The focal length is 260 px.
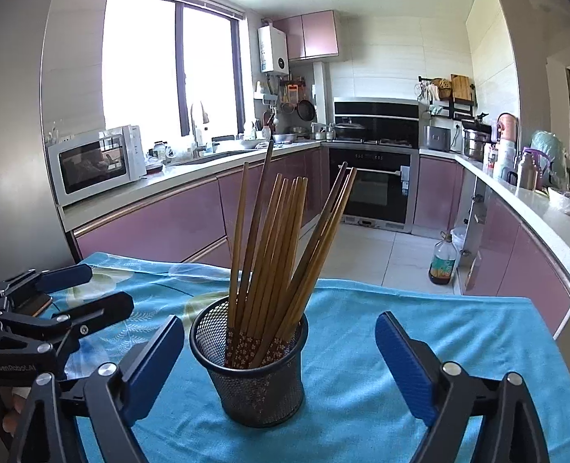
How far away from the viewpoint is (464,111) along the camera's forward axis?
6.170 feet

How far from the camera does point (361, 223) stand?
7.836ft

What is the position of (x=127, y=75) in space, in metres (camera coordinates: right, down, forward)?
(-0.980, -1.013, 1.159)

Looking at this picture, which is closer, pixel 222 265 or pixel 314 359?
pixel 314 359

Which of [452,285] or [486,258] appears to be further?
[452,285]

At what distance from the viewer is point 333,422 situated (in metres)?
0.178

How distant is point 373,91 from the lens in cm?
230.3

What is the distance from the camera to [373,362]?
0.236 metres

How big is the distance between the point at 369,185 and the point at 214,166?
5.061 feet

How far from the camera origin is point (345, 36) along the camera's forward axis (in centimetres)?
214.0

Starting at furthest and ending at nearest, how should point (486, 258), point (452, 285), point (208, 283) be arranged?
point (452, 285) → point (486, 258) → point (208, 283)

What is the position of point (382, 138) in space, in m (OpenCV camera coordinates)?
(0.968, -0.930, 2.285)

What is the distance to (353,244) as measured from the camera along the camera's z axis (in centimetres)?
207.0

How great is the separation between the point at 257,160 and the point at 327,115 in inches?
61.89

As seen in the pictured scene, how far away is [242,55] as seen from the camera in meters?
2.023

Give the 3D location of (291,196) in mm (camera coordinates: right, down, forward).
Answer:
(6, -31, 221)

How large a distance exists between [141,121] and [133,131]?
2.173ft

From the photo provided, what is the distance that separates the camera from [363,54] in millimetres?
2160

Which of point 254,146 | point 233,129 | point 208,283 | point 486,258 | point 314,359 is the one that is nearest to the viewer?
point 314,359

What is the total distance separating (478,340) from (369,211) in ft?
7.127

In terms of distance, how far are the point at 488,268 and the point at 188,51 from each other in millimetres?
2406

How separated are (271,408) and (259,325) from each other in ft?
0.238

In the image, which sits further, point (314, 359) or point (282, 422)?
point (314, 359)
